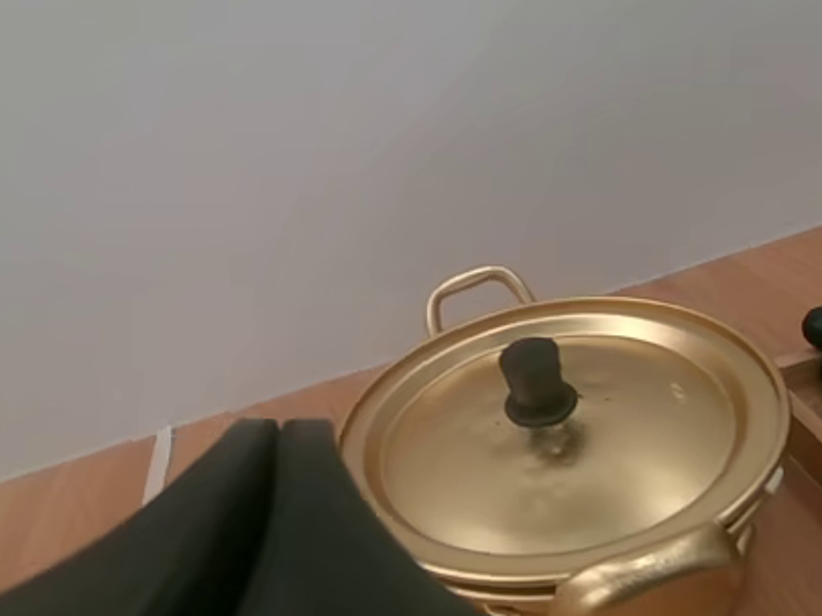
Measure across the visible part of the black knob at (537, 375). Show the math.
Real span ≈ 3.3 cm
Edges: (532, 339), (544, 426)
Span in the image = √((544 − 532)² + (426 − 339)²) = 88 px
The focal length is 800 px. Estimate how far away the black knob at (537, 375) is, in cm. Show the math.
Distance = focal length × real span / span in the image = 800 × 3.3 / 88 = 30.0 cm
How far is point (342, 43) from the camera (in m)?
0.44
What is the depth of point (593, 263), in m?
0.51
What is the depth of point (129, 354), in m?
0.51
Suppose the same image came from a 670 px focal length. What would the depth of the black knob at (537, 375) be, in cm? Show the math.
Distance = focal length × real span / span in the image = 670 × 3.3 / 88 = 25.1 cm
